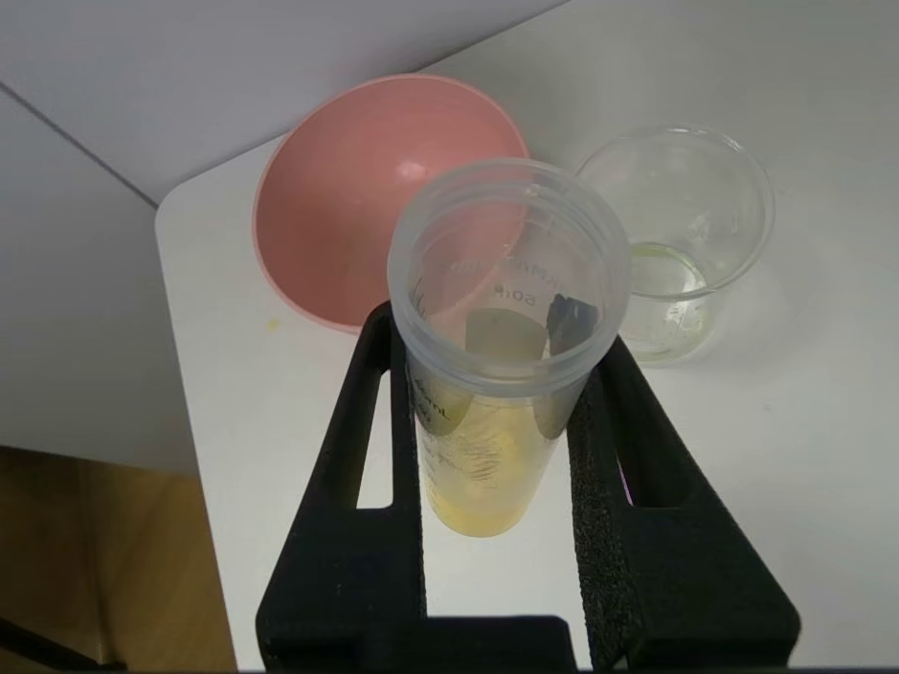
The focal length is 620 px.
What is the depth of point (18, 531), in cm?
126.2
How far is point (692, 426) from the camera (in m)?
0.323
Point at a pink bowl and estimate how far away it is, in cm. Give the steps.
Location: (408, 125)
Opposite edges: (272, 285), (466, 84)
Apparent span = √((466 - 272)² + (285 - 84)²) = 279 px
True span ≈ 14.6 cm
Depth = focal length · true span / apparent span = 620 · 14.6 / 279 = 32.4 cm
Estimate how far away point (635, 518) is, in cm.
7.6
